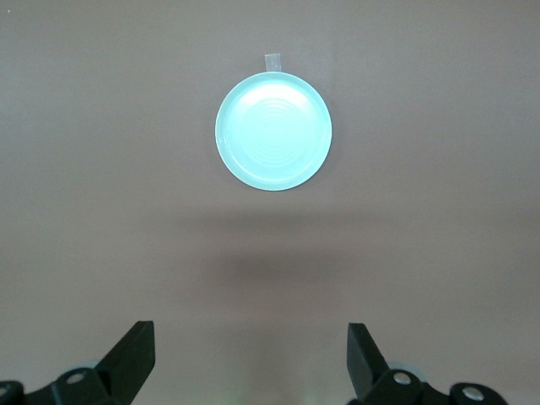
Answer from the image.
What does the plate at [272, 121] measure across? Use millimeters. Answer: Approximately 186 mm.
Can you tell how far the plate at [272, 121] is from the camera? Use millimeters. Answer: 524 mm from the camera.
